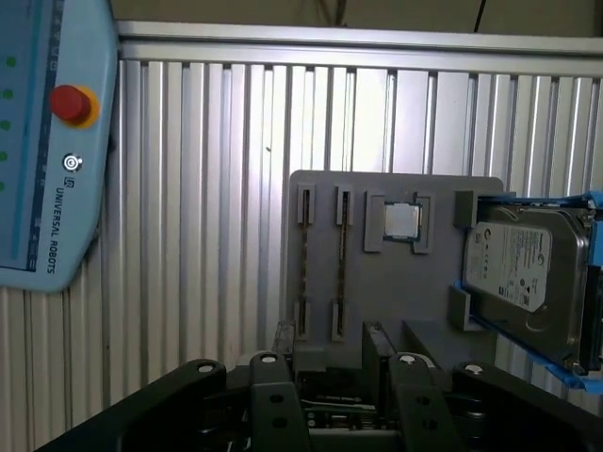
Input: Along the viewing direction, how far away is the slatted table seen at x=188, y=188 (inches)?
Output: 14.4
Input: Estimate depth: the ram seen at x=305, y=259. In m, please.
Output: 0.361
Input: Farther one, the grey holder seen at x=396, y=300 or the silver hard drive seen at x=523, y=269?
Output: grey holder
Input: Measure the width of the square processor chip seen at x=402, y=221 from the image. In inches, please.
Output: 1.3
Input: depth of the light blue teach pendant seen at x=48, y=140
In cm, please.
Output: 33.1
